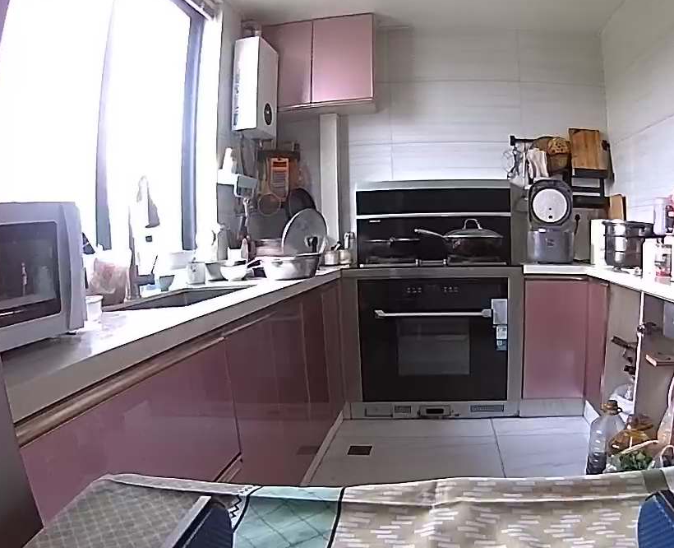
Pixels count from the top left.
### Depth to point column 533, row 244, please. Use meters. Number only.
2.535

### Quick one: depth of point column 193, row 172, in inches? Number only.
96.2

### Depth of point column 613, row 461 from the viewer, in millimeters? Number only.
1303

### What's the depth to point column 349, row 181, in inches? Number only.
120.3

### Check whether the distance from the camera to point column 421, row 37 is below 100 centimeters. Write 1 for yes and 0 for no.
0

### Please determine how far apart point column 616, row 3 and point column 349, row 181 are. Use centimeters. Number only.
189.8

